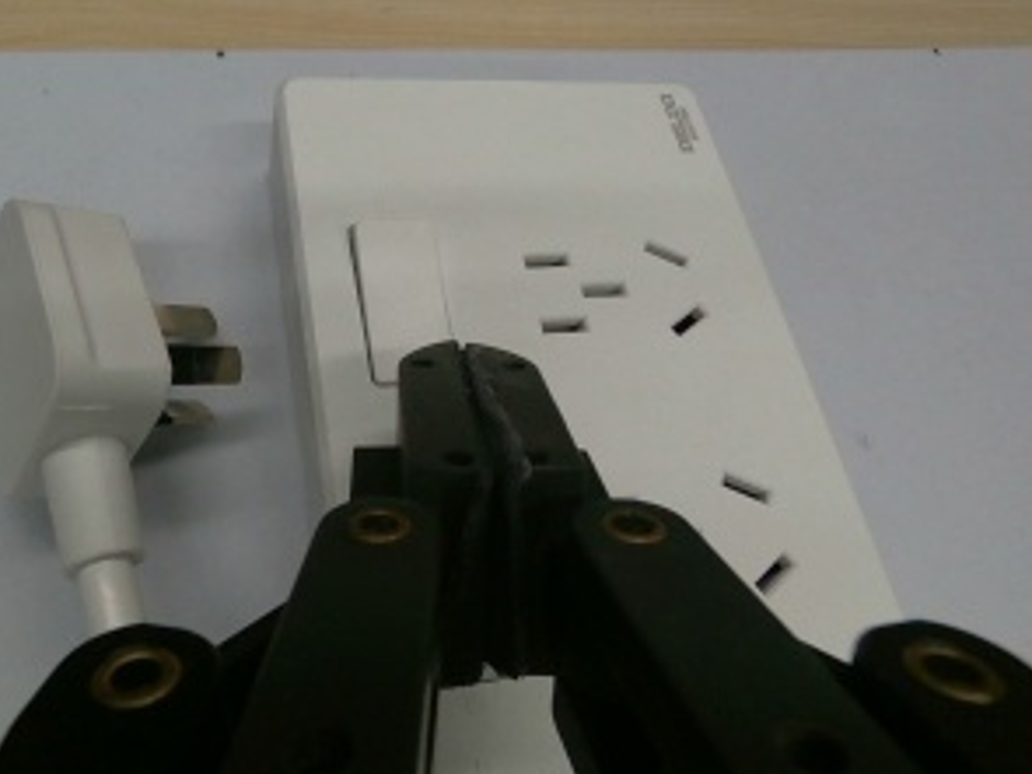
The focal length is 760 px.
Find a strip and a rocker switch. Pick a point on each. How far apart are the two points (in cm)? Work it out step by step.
Strip: pixel (645, 211), depth: about 13.9 cm
Rocker switch: pixel (400, 299), depth: about 12.2 cm
Offset across the image: about 4.8 cm
Depth offset = 13.9 - 12.2 = 1.7 cm
Straight-line distance = sqrt(offset across the image^2 + depth offset^2) = sqrt(4.8^2 + 1.7^2) = 5.1 cm
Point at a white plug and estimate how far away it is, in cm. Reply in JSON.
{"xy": [68, 351], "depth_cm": 9.6}
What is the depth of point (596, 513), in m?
0.075
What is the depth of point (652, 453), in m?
0.119
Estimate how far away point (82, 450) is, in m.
0.101
